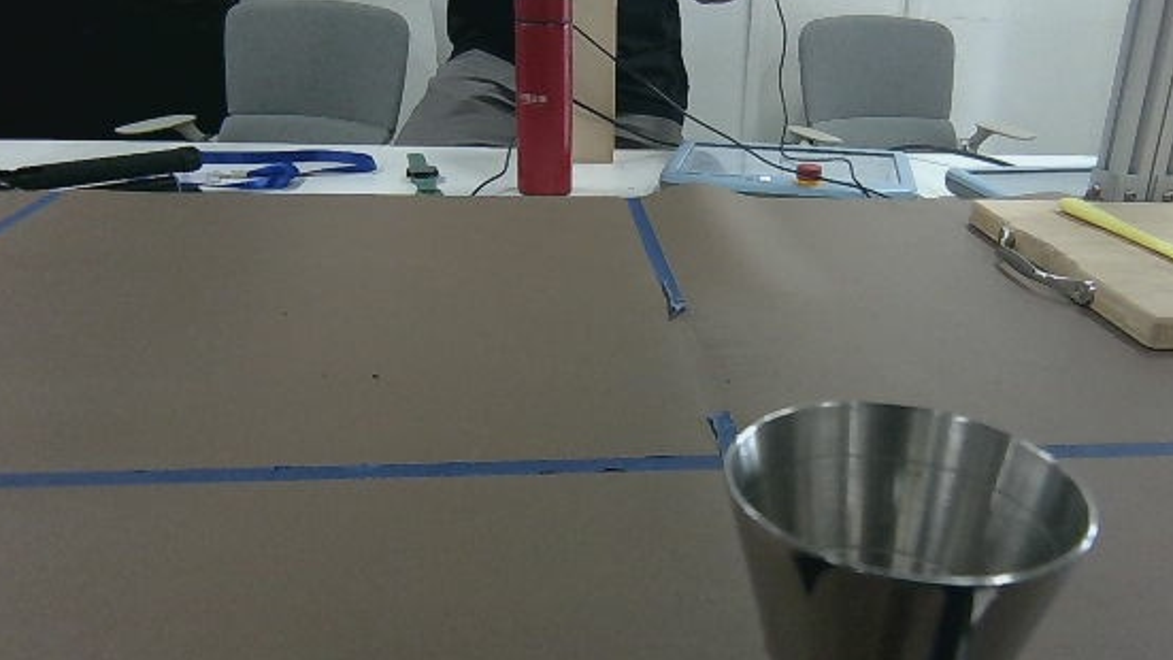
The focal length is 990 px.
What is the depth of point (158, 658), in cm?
26.3
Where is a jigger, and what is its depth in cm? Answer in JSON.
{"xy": [910, 535], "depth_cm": 15.1}
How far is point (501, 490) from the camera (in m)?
0.348
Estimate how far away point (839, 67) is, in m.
2.419
